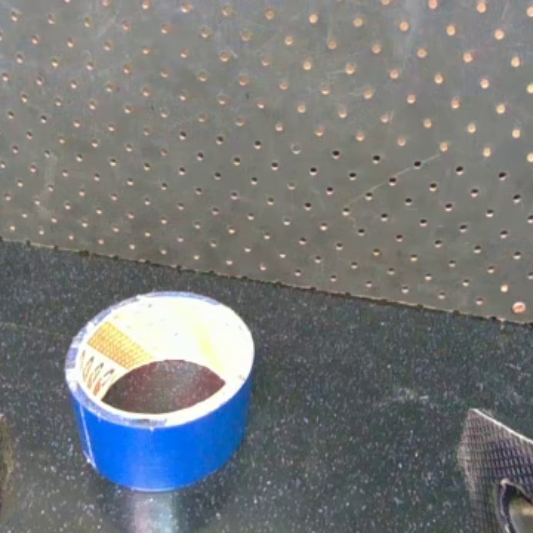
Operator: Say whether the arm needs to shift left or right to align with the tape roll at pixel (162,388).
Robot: It's left for the tape roll at pixel (162,388).
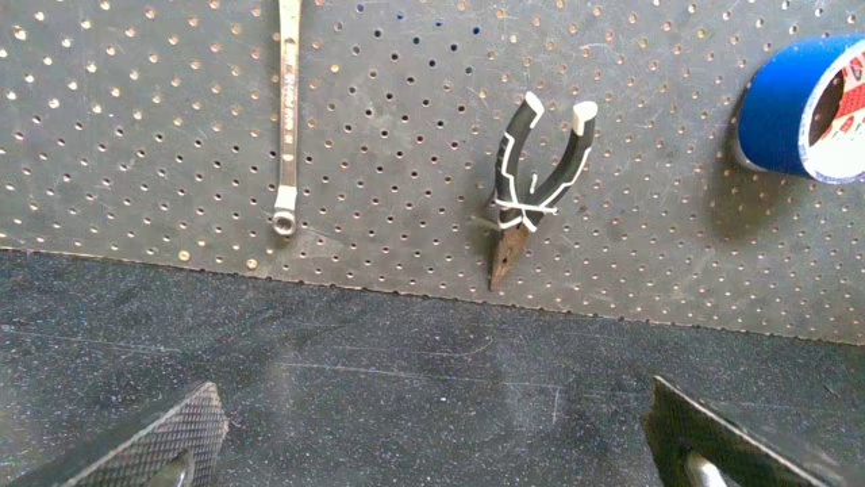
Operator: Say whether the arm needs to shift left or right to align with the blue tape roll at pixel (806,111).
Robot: It's right for the blue tape roll at pixel (806,111).
